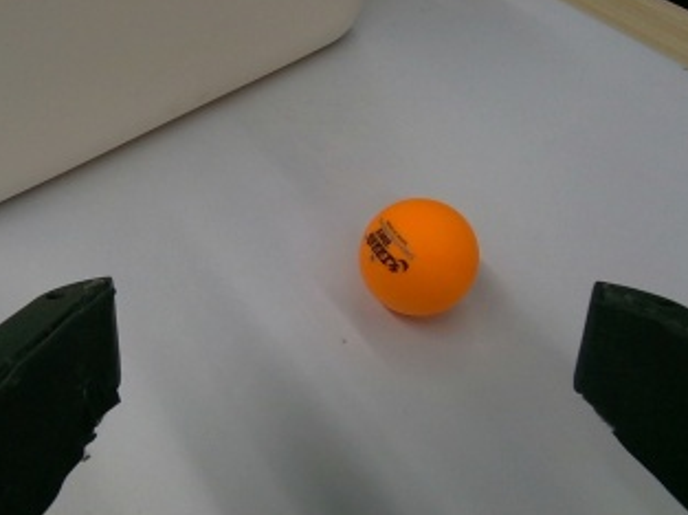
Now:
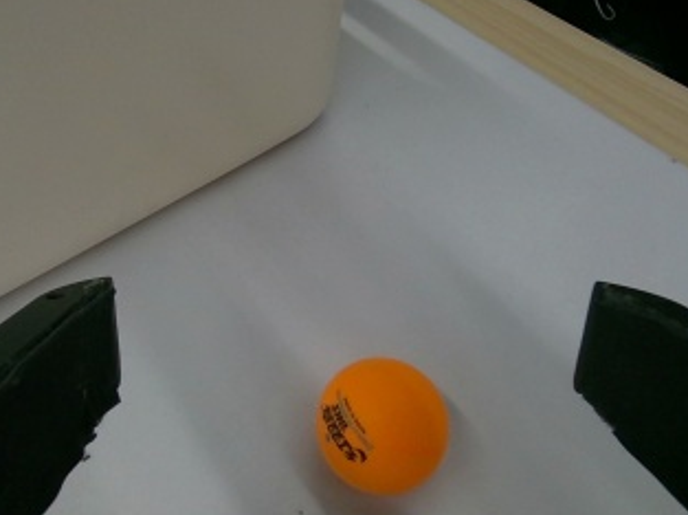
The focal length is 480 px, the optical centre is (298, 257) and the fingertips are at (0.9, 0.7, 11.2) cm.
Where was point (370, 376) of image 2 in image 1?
[412, 209]
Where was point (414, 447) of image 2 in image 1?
[451, 260]
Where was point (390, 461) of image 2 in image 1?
[429, 271]
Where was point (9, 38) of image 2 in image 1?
out of view
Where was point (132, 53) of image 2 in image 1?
out of view
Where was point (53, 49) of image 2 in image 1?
out of view
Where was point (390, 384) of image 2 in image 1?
[430, 214]
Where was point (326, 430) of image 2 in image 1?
[370, 252]
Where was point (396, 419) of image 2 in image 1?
[436, 237]
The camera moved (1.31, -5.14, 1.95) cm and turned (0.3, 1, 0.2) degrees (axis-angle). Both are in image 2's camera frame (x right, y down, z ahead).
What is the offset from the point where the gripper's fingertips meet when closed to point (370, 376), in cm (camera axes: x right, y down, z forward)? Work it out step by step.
Same point in image 1: (412, 209)
Lens distortion: small
Without the rotation = (412, 209) rotated by (-0.3, -1, -0.2) degrees = (403, 211)
Disparity in y = 211 − 376 = -165 px
Pixels from centre = 211 − 257 = -46 px
Depth = (focal length × move down − pixels from centre × move ahead) / disparity = (480 × (-5.14) − (-46) × 1.95) / (-165) = (-2467.2 − (-89.7)) / (-165) = -2377.5 / (-165) = 14.4 cm
Right of the camera = (x − centre x) × depth / focal length = (370 − 298) × 14.4 / 480 = 2.2 cm
Down from the camera = (y − centre y) × depth / focal length = (376 − 257) × 14.4 / 480 = 3.6 cm
From the fingertips = (right, down, depth) − fingertips = (2.2, 3.6, 14.4) − (0.9, 0.7, 11.2) = (1.3, 2.9, 3.2) cm
Between the fingers? no
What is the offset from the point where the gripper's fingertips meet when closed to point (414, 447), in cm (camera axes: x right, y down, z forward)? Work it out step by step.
Same point in image 1: (451, 260)
Lens distortion: small
Without the rotation = (451, 260) rotated by (-0.3, -1, -0.2) degrees = (442, 262)
Disparity in y = 262 − 447 = -185 px
Pixels from centre = 262 − 257 = 5 px
Depth = (focal length × move down − pixels from centre × move ahead) / disparity = (480 × (-5.14) − 5 × 1.95) / (-185) = (-2467.2 − 9.75) / (-185) = -2476.95 / (-185) = 13.4 cm
Right of the camera = (x − centre x) × depth / focal length = (414 − 298) × 13.4 / 480 = 3.2 cm
Down from the camera = (y − centre y) × depth / focal length = (447 − 257) × 13.4 / 480 = 5.3 cm
From the fingertips = (right, down, depth) − fingertips = (3.2, 5.3, 13.4) − (0.9, 0.7, 11.2) = (2.3, 4.6, 2.2) cm
Between the fingers? no
